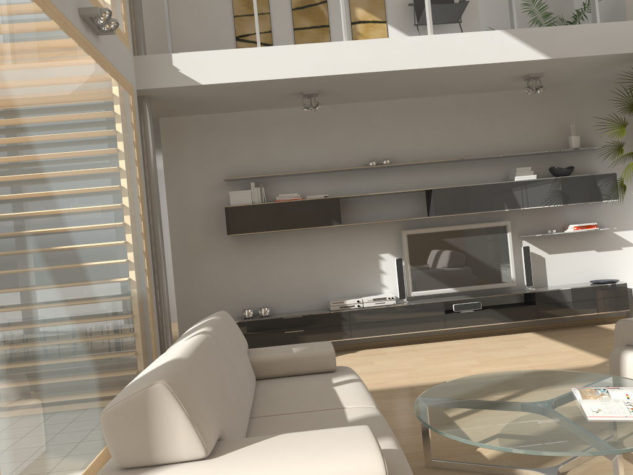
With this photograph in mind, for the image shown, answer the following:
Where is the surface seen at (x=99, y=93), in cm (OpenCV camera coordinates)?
(-151, -101, 382)

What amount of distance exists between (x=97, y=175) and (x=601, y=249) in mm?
5393

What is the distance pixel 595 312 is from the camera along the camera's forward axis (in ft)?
19.4

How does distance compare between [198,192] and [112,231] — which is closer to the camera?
[112,231]

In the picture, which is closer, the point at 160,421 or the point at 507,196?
the point at 160,421

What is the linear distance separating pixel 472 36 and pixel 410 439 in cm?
365

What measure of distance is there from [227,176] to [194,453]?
4535mm

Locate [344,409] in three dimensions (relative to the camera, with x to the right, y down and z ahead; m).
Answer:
(0.13, 0.81, 2.59)

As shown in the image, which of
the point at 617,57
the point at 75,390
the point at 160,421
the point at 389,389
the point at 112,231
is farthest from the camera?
the point at 617,57

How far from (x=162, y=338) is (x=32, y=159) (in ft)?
8.90

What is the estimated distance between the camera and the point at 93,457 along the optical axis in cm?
309

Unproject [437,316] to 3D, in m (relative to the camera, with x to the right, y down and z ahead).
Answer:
(1.29, 0.84, 5.82)

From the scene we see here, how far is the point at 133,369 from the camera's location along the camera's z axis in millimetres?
4021

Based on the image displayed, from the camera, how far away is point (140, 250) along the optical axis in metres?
4.52

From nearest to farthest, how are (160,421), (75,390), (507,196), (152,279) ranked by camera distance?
(160,421), (75,390), (152,279), (507,196)

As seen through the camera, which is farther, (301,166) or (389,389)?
(301,166)

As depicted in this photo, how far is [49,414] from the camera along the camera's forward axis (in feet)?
8.52

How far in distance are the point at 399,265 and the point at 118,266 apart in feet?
10.2

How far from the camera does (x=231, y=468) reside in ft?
5.42

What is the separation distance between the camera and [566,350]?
5037 millimetres

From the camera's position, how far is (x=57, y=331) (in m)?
2.78

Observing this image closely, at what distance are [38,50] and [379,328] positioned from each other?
13.4ft

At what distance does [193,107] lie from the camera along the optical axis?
5.66 m
